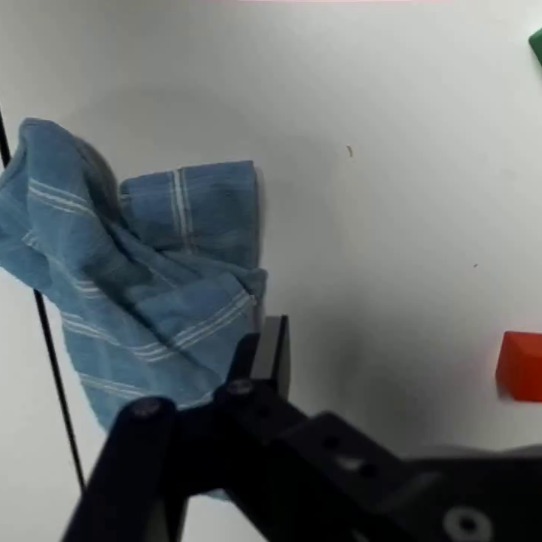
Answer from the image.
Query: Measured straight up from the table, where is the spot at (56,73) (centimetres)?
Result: 0.0 cm
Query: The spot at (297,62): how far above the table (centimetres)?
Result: 0.0 cm
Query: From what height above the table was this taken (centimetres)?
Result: 46.2 cm
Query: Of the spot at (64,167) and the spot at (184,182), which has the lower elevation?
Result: the spot at (184,182)
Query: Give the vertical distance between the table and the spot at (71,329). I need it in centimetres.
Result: 7.5 cm
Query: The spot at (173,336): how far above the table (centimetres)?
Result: 7.3 cm
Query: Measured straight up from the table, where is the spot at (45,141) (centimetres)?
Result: 6.2 cm
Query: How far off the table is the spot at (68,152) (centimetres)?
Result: 6.1 cm
